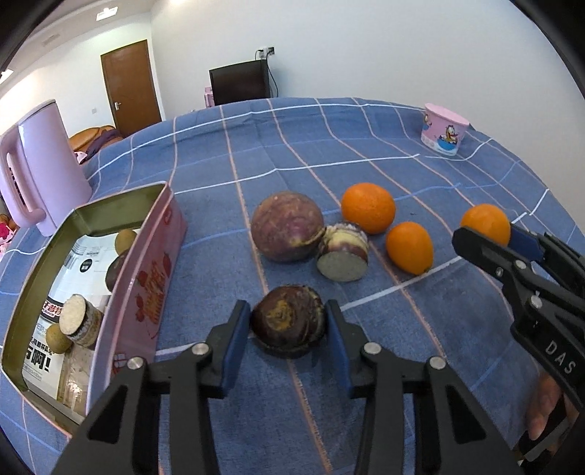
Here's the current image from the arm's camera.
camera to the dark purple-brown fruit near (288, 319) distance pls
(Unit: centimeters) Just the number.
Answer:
10.4
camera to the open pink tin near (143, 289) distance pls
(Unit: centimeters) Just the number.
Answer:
11.5
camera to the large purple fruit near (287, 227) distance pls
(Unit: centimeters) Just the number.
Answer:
13.3
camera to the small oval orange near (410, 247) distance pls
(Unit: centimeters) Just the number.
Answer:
13.5
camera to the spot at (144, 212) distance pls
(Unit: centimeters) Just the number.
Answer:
18.9
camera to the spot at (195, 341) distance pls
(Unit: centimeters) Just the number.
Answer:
12.0
